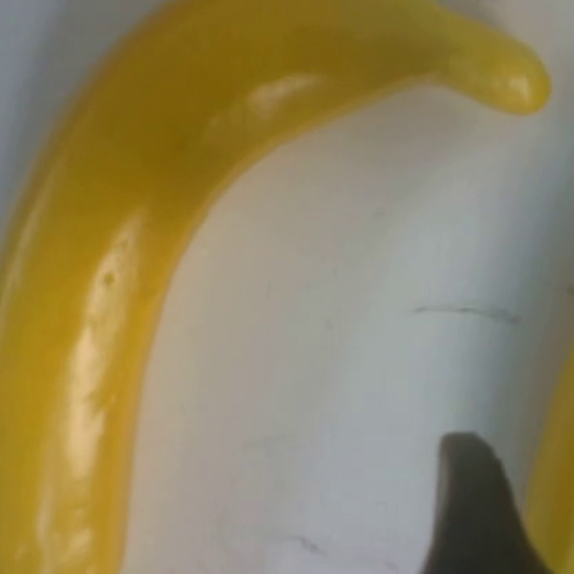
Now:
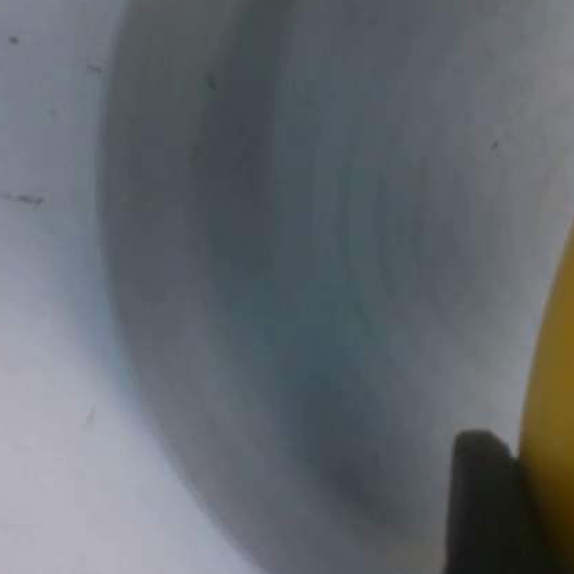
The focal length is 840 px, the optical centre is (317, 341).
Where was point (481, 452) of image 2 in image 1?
on the gripper
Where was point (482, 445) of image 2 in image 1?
on the gripper
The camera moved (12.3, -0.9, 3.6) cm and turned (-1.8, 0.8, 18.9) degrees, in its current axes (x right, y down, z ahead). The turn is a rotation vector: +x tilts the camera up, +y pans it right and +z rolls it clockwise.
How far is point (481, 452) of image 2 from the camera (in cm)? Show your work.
Same point in image 1: it moves with the camera, so can't triangulate
Estimated depth ≈ 11.2 cm
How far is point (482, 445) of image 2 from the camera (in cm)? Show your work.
Same point in image 1: it moves with the camera, so can't triangulate
Estimated depth ≈ 11.5 cm
